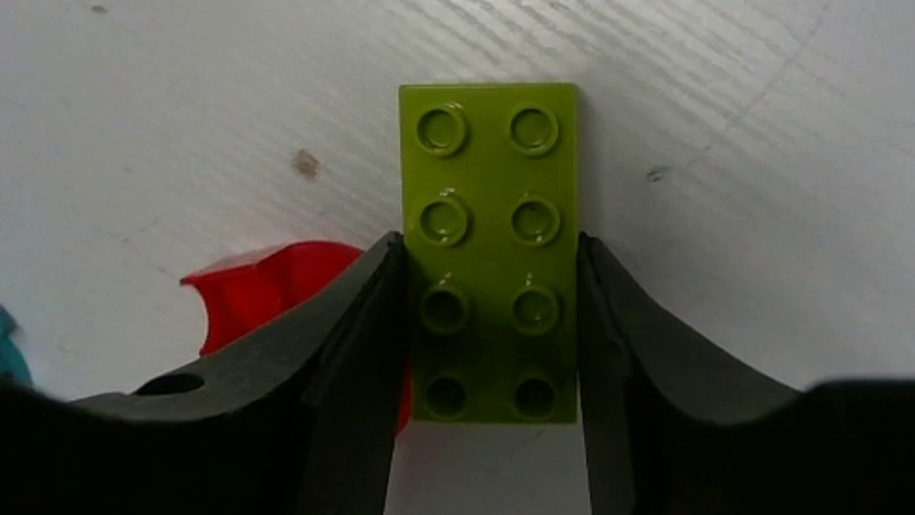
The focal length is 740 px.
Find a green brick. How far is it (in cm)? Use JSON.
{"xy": [485, 149], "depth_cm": 13.4}
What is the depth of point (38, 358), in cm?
16.5
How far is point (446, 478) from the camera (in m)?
0.161
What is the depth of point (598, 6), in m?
0.148
